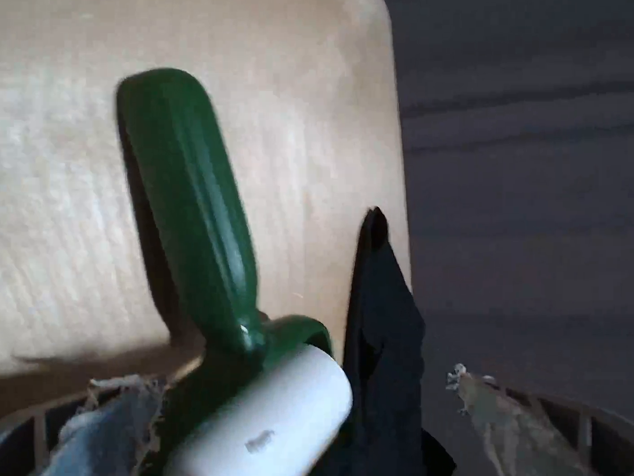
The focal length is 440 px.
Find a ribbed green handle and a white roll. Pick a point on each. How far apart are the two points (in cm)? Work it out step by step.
Ribbed green handle: at (164, 107), depth ≈ 13.3 cm
White roll: at (248, 457), depth ≈ 13.4 cm
Gap across the image ≈ 11.3 cm
Depth gap = 13.4 - 13.3 = 0.1 cm
Straight-line distance = sqrt(gap across the image^2 + depth gap^2) = sqrt(11.3^2 + 0.1^2) = 11.3 cm
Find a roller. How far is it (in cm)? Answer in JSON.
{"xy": [256, 414], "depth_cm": 14.6}
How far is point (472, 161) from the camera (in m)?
0.944
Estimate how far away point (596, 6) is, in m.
0.762
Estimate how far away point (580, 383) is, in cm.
97.8
